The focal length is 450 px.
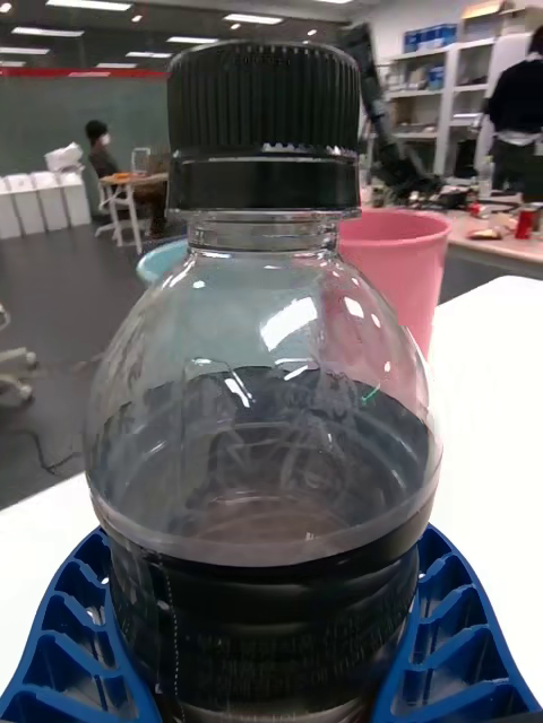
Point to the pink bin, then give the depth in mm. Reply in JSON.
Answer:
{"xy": [396, 272], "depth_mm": 411}

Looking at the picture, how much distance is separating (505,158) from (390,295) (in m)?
4.711

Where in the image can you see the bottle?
[264, 452]

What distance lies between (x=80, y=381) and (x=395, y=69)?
6738mm

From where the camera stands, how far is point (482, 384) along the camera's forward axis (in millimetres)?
588

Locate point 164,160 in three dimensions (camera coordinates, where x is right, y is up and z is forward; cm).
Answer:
(-110.8, 214.8, 467.1)

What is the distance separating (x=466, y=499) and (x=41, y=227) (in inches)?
263.25

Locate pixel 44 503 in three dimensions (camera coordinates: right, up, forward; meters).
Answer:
(-0.223, -0.139, 0.438)

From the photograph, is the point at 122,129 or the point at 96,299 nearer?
the point at 96,299

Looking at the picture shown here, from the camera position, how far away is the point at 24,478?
1.760 m

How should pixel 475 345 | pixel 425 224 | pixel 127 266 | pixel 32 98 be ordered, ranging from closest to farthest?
pixel 425 224 < pixel 475 345 < pixel 127 266 < pixel 32 98

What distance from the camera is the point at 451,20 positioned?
590.6 cm

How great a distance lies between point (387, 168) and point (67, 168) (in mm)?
6115

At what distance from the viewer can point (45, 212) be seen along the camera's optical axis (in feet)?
18.782

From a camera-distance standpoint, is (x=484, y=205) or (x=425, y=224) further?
(x=484, y=205)

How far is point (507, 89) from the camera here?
408.2 centimetres

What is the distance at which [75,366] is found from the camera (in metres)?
2.595

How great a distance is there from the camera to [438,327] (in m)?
0.745

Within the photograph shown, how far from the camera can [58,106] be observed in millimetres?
5733
